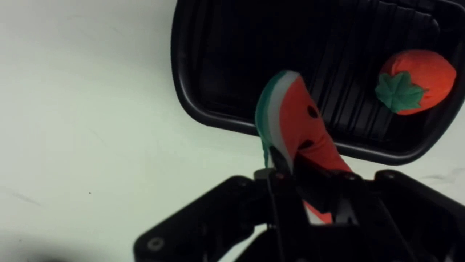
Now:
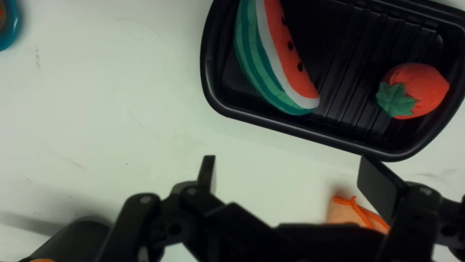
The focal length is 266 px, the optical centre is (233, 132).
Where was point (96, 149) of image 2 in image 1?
[50, 177]
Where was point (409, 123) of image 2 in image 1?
[413, 119]
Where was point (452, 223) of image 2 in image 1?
on the gripper
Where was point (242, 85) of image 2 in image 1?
[223, 88]
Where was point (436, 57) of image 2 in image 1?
[434, 44]
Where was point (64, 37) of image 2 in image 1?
[3, 43]
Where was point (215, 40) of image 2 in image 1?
[188, 36]
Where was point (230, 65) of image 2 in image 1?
[207, 66]
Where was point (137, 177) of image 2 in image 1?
[104, 208]
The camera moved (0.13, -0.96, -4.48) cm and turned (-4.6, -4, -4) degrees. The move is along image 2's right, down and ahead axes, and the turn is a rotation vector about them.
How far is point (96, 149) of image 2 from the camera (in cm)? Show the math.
In image 1: (50, 177)
Lens distortion: small
Without the rotation = (50, 177) rotated by (4.6, 4, 4) degrees = (76, 142)
Disparity in x = 76 - 96 = -20 px
Pixels from centre = 76 - 233 = -157 px
Depth = (focal length * move right - pixels from centre * move ahead) / disparity = (266 * 0.13 - (-157) * (-4.48)) / (-20) = (34.58 - 703.36) / (-20) = -668.78 / (-20) = 33.4 cm
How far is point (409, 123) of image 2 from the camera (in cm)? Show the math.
In image 1: (413, 119)
Lens distortion: small
Without the rotation = (413, 119) rotated by (4.6, 4, 4) degrees = (444, 110)
Disparity in x = 444 - 409 = 35 px
Pixels from centre = 444 - 233 = 211 px
Depth = (focal length * move right - pixels from centre * move ahead) / disparity = (266 * 0.13 - 211 * (-4.48)) / 35 = (34.58 - (-945.28)) / 35 = 979.86 / 35 = 28.0 cm
